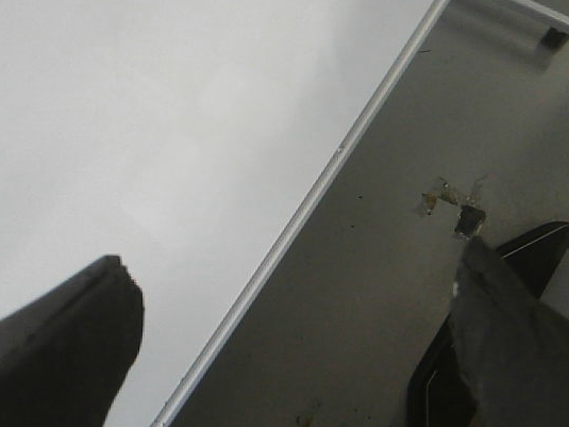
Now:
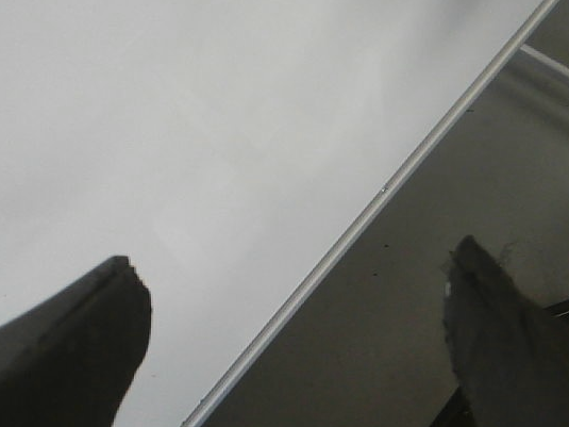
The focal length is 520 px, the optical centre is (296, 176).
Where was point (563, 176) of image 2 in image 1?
[524, 104]
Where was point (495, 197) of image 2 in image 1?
[460, 134]
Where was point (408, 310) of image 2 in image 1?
[388, 257]
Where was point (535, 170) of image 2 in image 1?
[497, 103]
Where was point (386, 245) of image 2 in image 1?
[360, 196]
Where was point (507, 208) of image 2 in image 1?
[474, 143]
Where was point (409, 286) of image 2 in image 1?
[387, 234]
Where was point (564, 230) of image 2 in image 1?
[530, 158]
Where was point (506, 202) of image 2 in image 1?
[472, 138]
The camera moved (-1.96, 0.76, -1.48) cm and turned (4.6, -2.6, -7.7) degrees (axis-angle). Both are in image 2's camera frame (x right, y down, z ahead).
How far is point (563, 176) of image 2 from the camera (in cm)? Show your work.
Same point in image 1: (524, 104)
Lens distortion: small
Without the rotation = (524, 104) rotated by (-4.6, 2.6, 7.7) degrees = (556, 178)
Disparity in x = 556 - 563 = -7 px, too small to triangulate
Estimated depth ≈ 116.1 cm
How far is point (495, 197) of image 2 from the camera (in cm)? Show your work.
Same point in image 1: (460, 134)
Lens distortion: small
Without the rotation = (460, 134) rotated by (-4.6, 2.6, 7.7) degrees = (487, 200)
Disparity in x = 487 - 495 = -8 px, too small to triangulate
Estimated depth ≈ 116.4 cm
